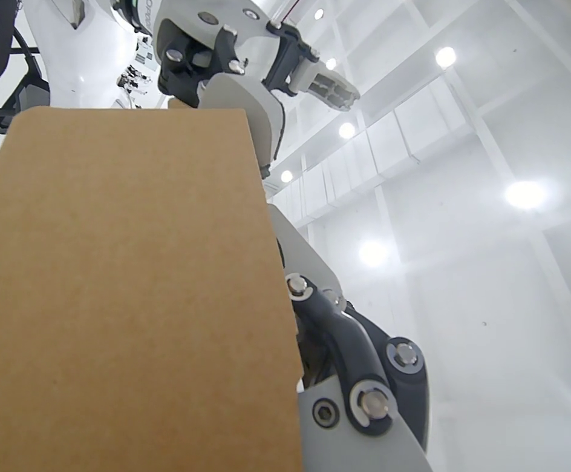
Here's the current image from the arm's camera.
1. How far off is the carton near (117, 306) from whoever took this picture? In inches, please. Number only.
2.4
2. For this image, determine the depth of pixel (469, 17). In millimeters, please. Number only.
4267
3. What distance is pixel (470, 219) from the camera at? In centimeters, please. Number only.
380.6
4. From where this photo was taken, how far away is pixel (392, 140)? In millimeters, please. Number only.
4677
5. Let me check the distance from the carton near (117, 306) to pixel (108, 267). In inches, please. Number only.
0.4
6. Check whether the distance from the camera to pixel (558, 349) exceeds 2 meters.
yes
